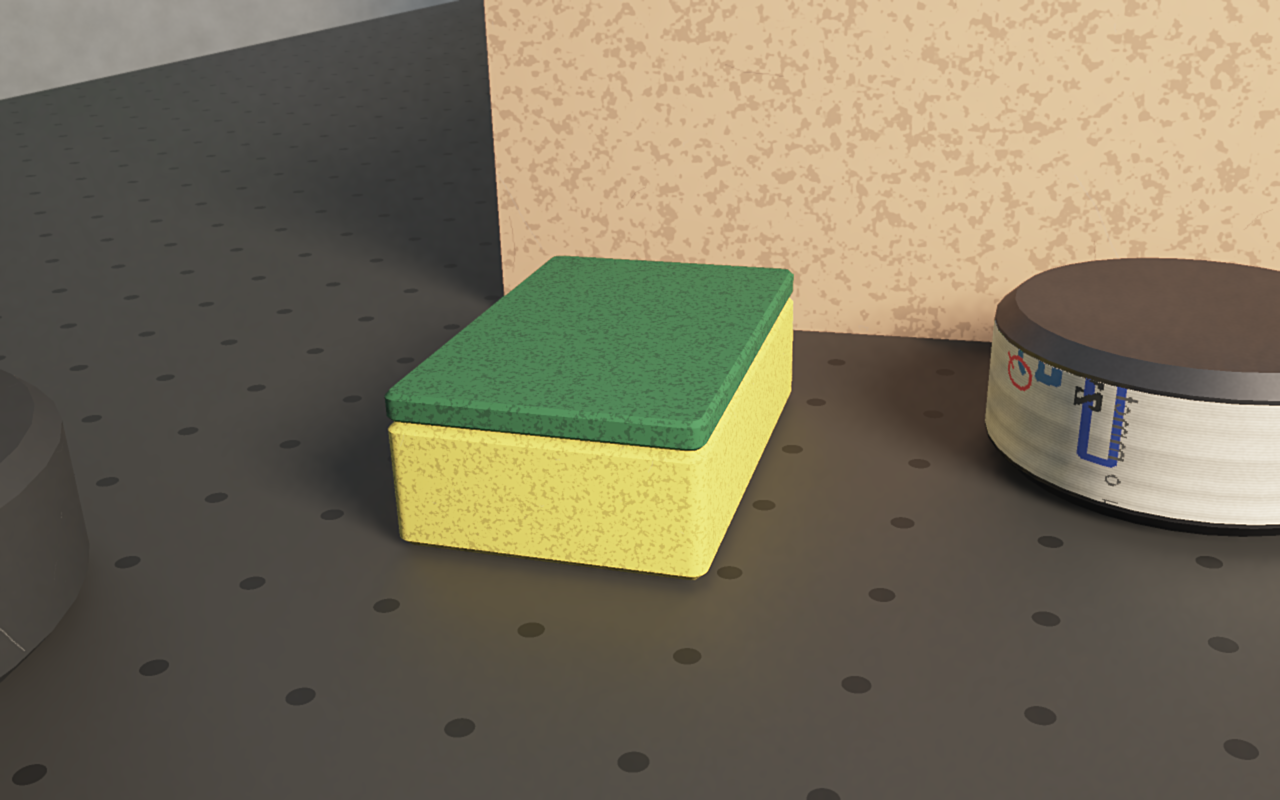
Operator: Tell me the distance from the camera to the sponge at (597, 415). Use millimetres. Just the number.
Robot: 229
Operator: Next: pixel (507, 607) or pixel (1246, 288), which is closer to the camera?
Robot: pixel (507, 607)
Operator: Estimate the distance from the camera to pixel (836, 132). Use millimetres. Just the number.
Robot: 343
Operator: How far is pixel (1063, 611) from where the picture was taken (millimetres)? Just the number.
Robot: 226
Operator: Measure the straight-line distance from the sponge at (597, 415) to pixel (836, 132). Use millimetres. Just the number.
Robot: 150
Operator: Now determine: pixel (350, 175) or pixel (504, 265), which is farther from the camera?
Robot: pixel (350, 175)
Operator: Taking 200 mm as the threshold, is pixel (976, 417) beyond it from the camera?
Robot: yes
